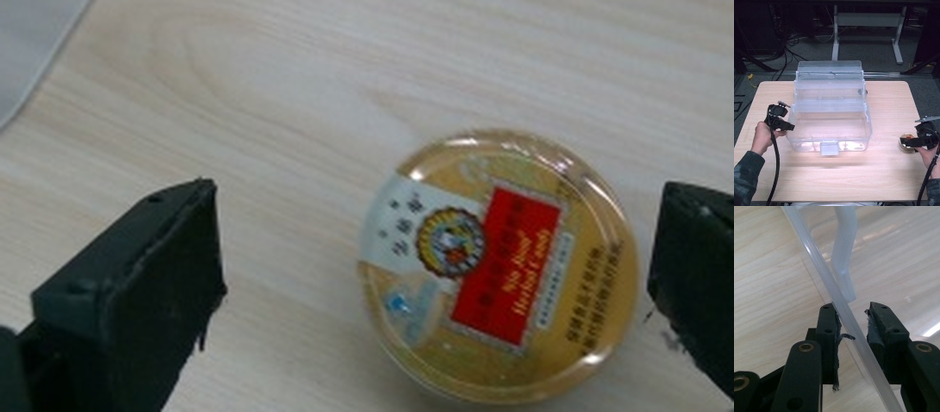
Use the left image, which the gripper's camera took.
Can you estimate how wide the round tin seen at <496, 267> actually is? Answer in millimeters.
About 69 millimeters.

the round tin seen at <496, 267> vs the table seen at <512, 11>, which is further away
The table.

